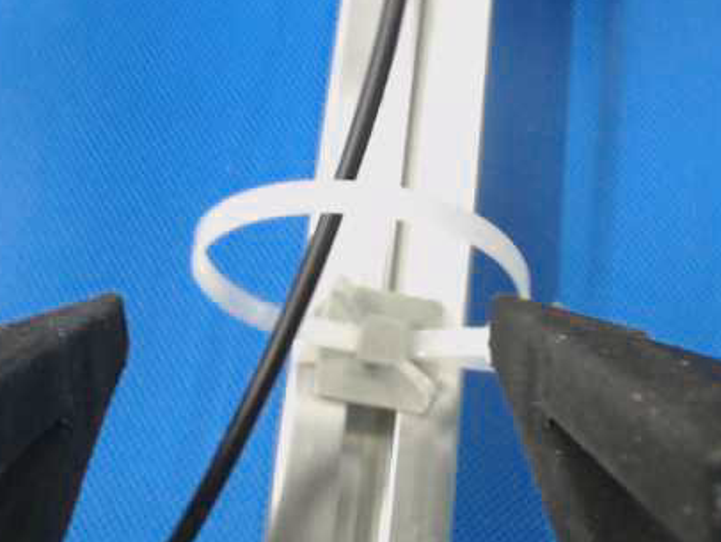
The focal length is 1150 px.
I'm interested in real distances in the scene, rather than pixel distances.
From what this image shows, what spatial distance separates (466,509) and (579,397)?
93mm

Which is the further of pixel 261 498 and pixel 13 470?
pixel 261 498

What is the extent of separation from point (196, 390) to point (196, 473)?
16mm

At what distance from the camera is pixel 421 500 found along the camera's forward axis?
0.598 feet

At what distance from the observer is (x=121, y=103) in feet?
0.785

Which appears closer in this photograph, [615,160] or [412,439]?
[412,439]

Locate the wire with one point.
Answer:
(361, 121)

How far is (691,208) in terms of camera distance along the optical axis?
242 mm

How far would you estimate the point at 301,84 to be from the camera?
24.5 cm

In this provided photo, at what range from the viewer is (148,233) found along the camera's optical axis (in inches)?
8.98

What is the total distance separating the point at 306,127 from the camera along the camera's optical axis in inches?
9.50

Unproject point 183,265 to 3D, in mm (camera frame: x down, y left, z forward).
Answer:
(-1, 35, 226)

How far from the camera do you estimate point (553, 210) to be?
0.239 metres

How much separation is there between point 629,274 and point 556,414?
0.112m

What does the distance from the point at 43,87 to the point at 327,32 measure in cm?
6.2

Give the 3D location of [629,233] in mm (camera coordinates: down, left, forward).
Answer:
(-8, -55, 238)

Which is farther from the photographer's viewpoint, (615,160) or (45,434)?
(615,160)

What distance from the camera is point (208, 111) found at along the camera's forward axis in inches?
9.47
